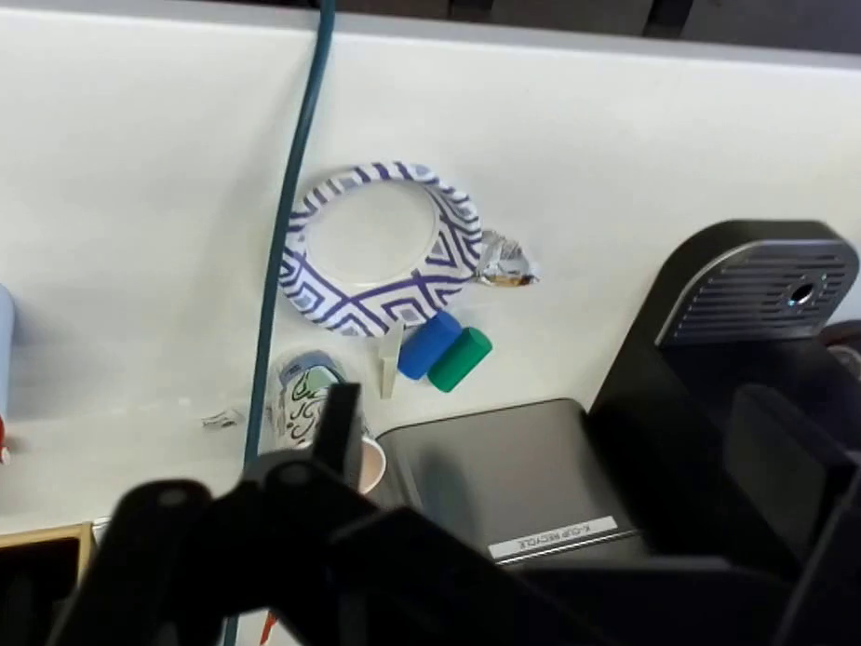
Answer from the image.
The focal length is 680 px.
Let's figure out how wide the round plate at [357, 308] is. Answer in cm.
14.4 cm
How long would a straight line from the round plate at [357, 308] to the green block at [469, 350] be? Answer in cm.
12.2 cm
